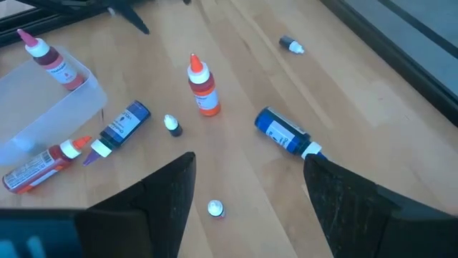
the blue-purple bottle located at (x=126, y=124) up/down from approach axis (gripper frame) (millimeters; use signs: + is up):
-61
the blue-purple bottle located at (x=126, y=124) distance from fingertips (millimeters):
293
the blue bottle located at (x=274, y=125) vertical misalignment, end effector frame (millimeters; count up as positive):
-52
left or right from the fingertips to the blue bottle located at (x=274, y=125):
right
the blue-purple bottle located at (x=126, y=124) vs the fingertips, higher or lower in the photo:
higher
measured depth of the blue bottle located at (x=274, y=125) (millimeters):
323
